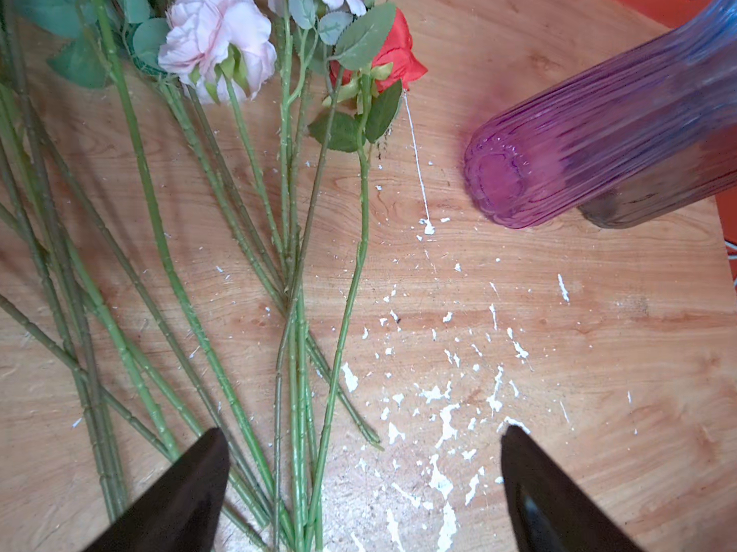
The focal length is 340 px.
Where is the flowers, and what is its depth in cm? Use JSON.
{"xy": [214, 36], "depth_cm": 20.8}
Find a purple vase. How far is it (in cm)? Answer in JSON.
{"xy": [632, 130], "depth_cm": 22.8}
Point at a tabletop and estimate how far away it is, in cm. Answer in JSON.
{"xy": [605, 352], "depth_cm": 37.7}
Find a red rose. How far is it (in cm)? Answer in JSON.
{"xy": [397, 57], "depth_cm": 27.1}
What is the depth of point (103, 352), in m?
0.204
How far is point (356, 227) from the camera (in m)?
0.284
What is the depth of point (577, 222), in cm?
39.6
